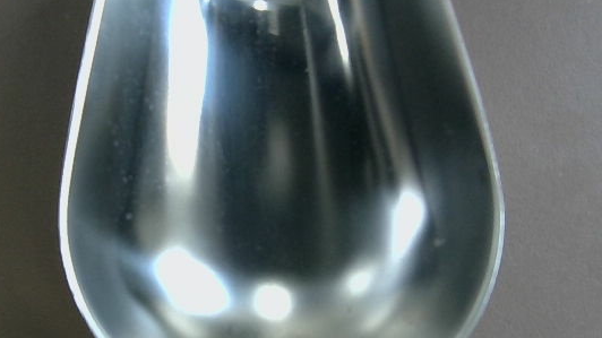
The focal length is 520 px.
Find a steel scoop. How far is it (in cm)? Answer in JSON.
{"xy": [281, 219], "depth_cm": 14.7}
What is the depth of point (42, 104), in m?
0.156
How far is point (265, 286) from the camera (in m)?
0.145
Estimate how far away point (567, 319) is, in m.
0.157
